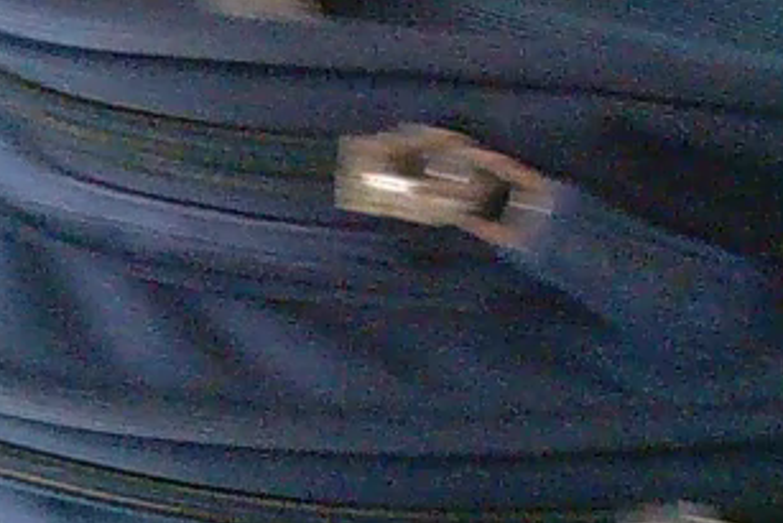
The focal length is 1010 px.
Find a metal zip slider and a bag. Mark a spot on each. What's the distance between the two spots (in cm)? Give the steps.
Metal zip slider: at (424, 174), depth ≈ 9.9 cm
Bag: at (485, 197), depth ≈ 10.1 cm
Difference across the image ≈ 0.7 cm
Depth difference = 10.1 - 9.9 = 0.2 cm
Straight-line distance = sqrt(difference across the image^2 + depth difference^2) = sqrt(0.7^2 + 0.2^2) = 0.7 cm
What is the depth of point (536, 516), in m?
0.11
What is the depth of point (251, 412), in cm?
10.0
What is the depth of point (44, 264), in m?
0.11
